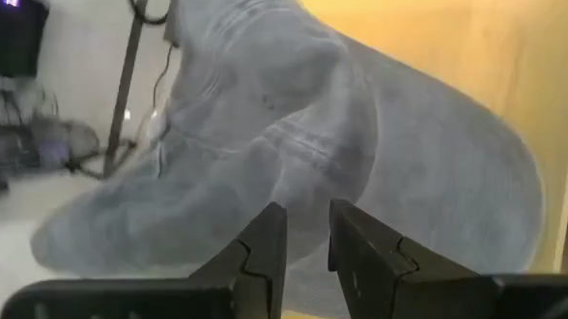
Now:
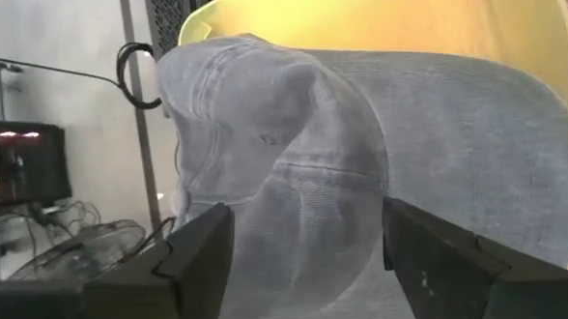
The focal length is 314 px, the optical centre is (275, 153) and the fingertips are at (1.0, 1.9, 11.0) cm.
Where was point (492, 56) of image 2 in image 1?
[497, 108]
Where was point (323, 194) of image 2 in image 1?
[304, 174]
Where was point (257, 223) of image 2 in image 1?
[232, 177]
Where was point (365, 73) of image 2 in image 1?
[383, 78]
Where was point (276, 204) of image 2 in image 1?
[258, 167]
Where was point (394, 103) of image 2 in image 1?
[398, 117]
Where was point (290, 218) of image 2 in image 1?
[264, 185]
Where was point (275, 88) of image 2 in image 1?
[298, 55]
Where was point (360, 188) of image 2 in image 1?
[338, 182]
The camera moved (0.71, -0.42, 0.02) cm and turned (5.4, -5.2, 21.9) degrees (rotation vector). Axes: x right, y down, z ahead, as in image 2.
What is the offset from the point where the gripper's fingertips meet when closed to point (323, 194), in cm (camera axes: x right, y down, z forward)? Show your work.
Same point in image 1: (304, 174)
Lens distortion: small
Without the rotation = (304, 174) rotated by (-5.4, 5.2, -21.9) degrees = (344, 186)
Parallax in x = 344 - 323 = 21 px
Pixels from centre = 344 - 275 = 69 px
Depth = (focal length · move right - pixels from centre · move ahead) / parallax = (314 · 0.71 - 69 · 0.02) / 21 = (222.94 - 1.38) / 21 = 221.56 / 21 = 10.6 cm
Right of the camera = (x - centre x) · depth / focal length = (323 - 275) · 10.6 / 314 = 1.6 cm
Down from the camera = (y - centre y) · depth / focal length = (194 - 153) · 10.6 / 314 = 1.4 cm
Offset = (right, down, depth) - fingertips = (1.6, 1.4, 10.6) - (1.0, 1.9, 11.0) = (0.6, -0.5, -0.4) cm
Is that point where the fingertips would close? yes
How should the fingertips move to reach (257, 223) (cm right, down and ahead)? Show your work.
Same point in image 1: (232, 177)
Lens distortion: small
Without the rotation = (232, 177) rotated by (-5.4, 5.2, -21.9) degrees = (277, 215)
Parallax in x = 277 - 257 = 20 px
Pixels from centre = 277 - 275 = 2 px
Depth = (focal length · move right - pixels from centre · move ahead) / parallax = (314 · 0.71 - 2 · 0.02) / 20 = (222.94 - 0.04) / 20 = 222.9 / 20 = 11.1 cm
Right of the camera = (x - centre x) · depth / focal length = (257 - 275) · 11.1 / 314 = -0.6 cm
Down from the camera = (y - centre y) · depth / focal length = (223 - 153) · 11.1 / 314 = 2.5 cm
Offset = (right, down, depth) - fingertips = (-0.6, 2.5, 11.1) - (1.0, 1.9, 11.0) = (-1.6, 0.6, 0.1) cm
Is that point where the fingertips would close? yes
